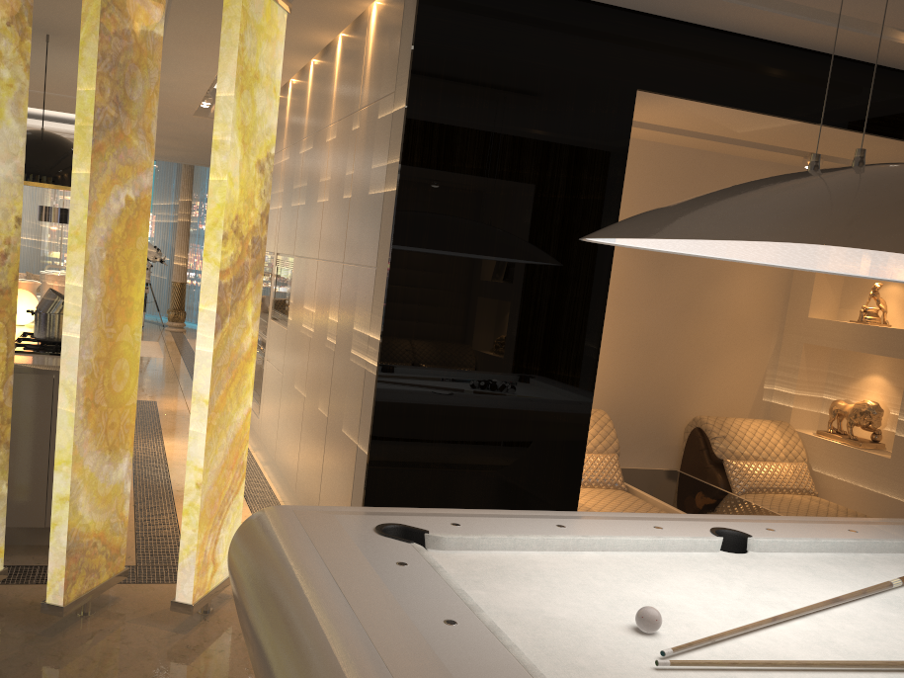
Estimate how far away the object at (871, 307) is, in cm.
493.3
